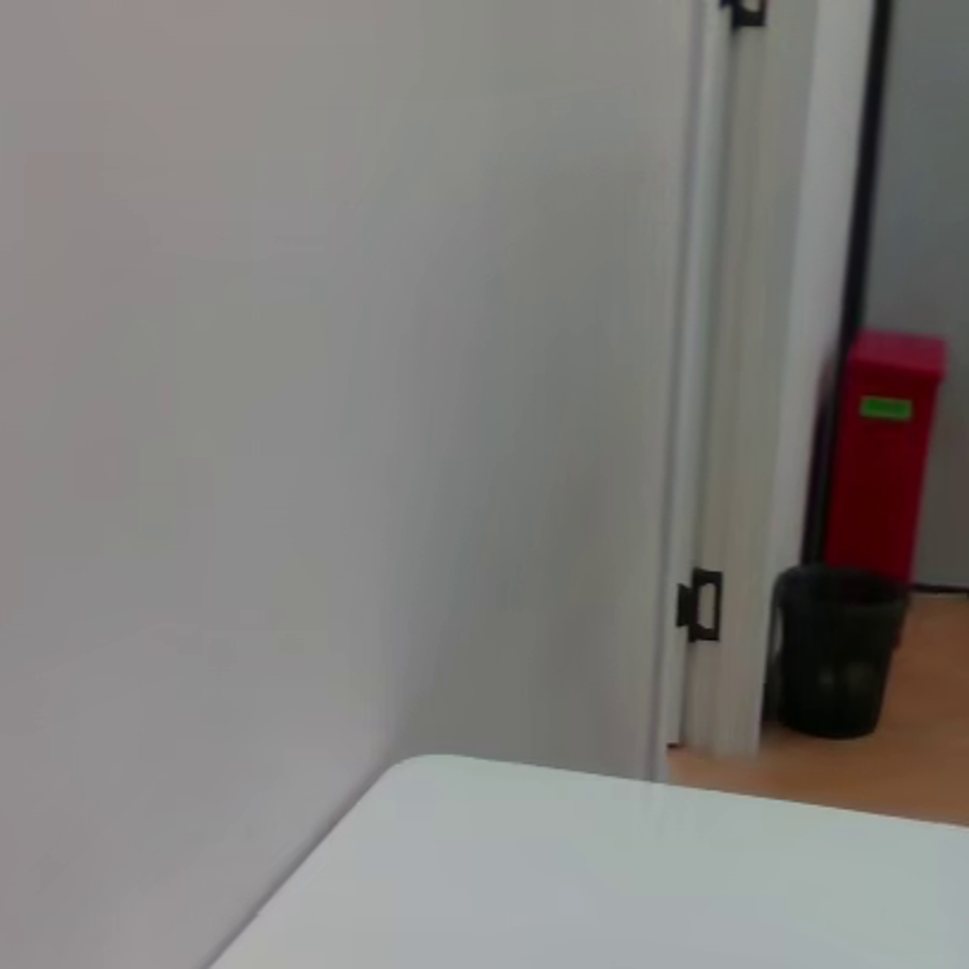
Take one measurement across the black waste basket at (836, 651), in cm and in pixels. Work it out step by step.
Real span ≈ 30.5 cm
Edges: (813, 734), (846, 570)
Span in the image = √((846 - 813)² + (734 - 570)²) = 167 px
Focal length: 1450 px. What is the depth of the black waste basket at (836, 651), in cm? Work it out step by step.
Depth = focal length × real span / span in the image = 1450 × 30.5 / 167 = 264.8 cm
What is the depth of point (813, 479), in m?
2.89
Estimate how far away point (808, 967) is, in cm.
60.0
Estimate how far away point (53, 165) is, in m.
0.44
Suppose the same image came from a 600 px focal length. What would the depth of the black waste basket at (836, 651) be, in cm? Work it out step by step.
Depth = focal length × real span / span in the image = 600 × 30.5 / 167 = 109.6 cm
